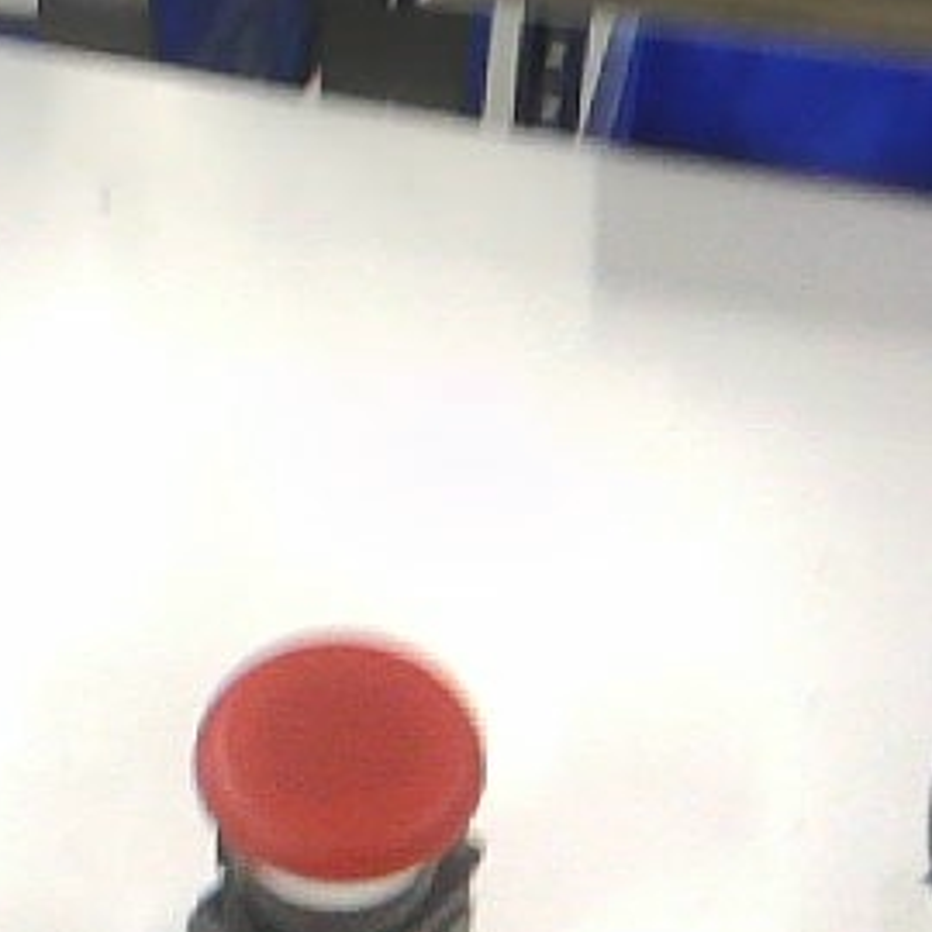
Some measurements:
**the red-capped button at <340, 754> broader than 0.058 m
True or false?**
False

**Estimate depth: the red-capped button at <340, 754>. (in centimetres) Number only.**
20.5

